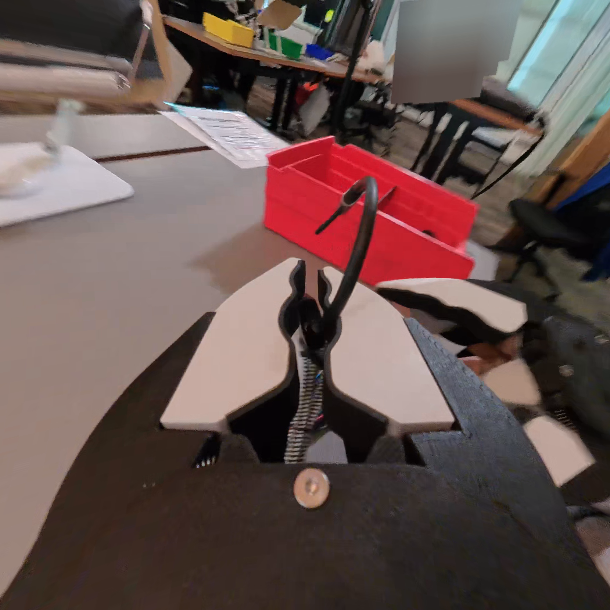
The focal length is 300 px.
Depth estimate for the red bin @ x=405, y=248, please. Tell me briefly.
Answer: Depth: 34.4 cm.
how far behind the surface at x=281, y=382, depth-wise, is the surface at x=39, y=407? Tell me briefly.
Answer: Roughly 13.6 cm farther from the camera.
So how far away from us is the surface at x=18, y=303 in this picture? Tell me briefly.
Answer: It's roughly 25.6 cm from the lens.
What's the z-distance of the surface at x=499, y=204 from the camera? Tell me briefly.
Answer: Estimated at 344.3 cm.
How much farther into the scene does the surface at x=509, y=156 lie than the surface at x=101, y=196? Tell me briefly.
Answer: Around 389.2 cm deeper.
What distance separates the red bin @ x=405, y=248 from the surface at x=39, y=407? Tell me briefly.
Answer: It's about 35.2 cm.
